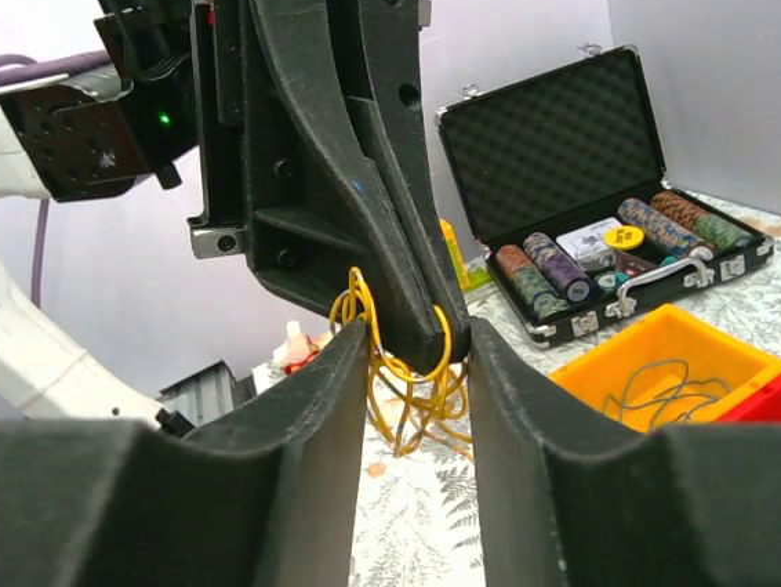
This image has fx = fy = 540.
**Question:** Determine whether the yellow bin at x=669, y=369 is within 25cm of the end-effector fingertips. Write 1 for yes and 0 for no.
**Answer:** 0

